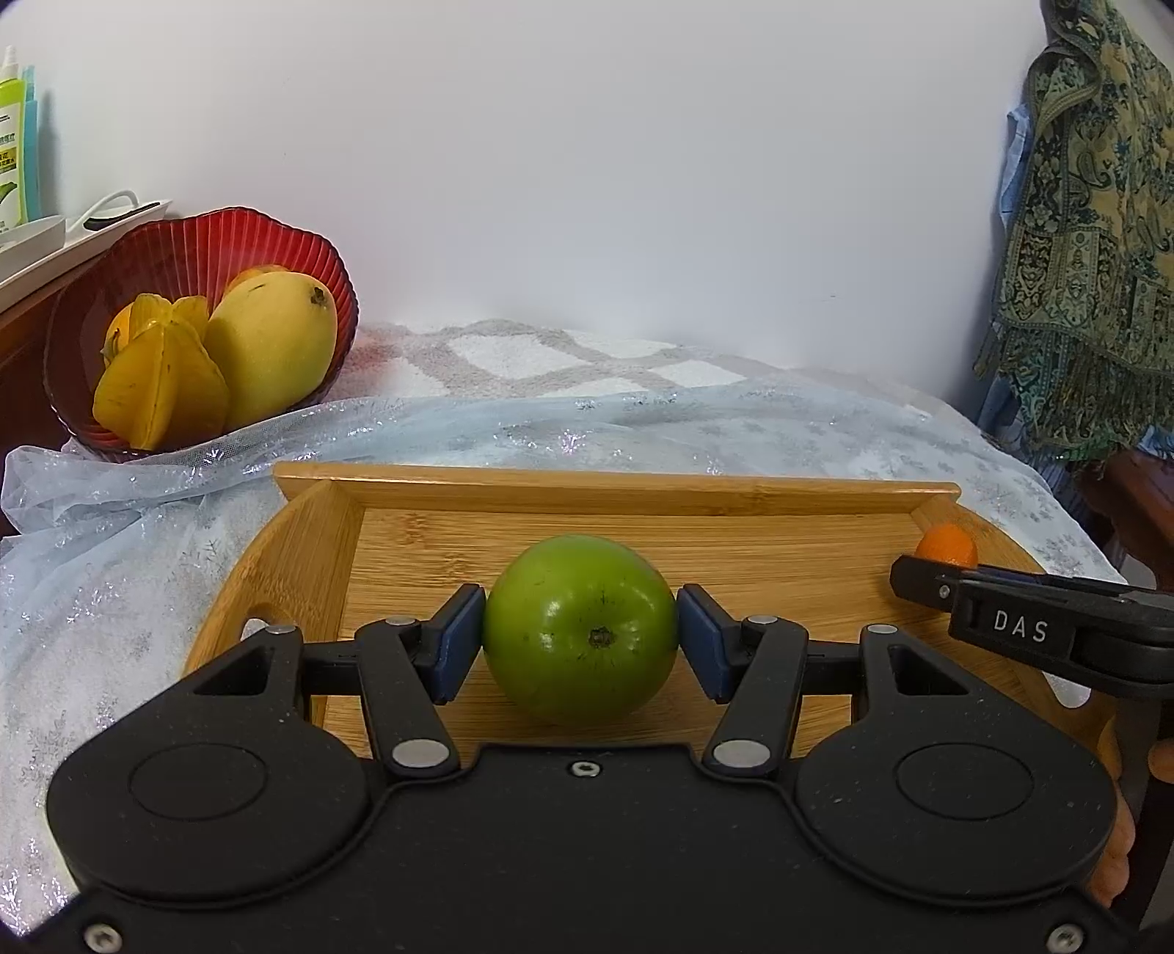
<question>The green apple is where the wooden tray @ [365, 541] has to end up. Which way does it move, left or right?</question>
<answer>right</answer>
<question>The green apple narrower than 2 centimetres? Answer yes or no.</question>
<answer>no</answer>
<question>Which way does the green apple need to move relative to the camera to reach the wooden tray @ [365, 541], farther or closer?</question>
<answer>farther</answer>
